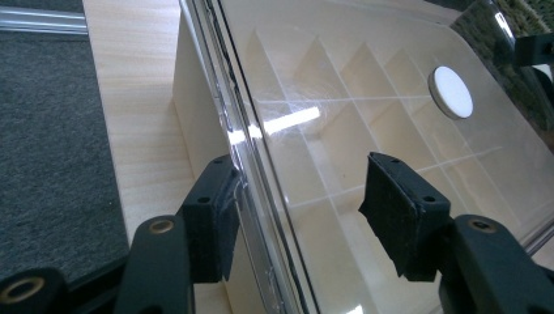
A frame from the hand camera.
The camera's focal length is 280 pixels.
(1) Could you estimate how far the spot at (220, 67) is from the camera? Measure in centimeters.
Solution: 10.2 centimeters
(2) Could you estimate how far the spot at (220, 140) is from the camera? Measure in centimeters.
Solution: 11.6 centimeters
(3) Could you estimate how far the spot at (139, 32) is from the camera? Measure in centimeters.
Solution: 21.5 centimeters
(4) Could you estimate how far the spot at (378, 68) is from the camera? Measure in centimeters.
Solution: 25.3 centimeters
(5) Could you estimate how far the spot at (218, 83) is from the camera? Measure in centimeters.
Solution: 9.8 centimeters
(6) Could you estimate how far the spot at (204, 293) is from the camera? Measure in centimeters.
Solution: 15.3 centimeters
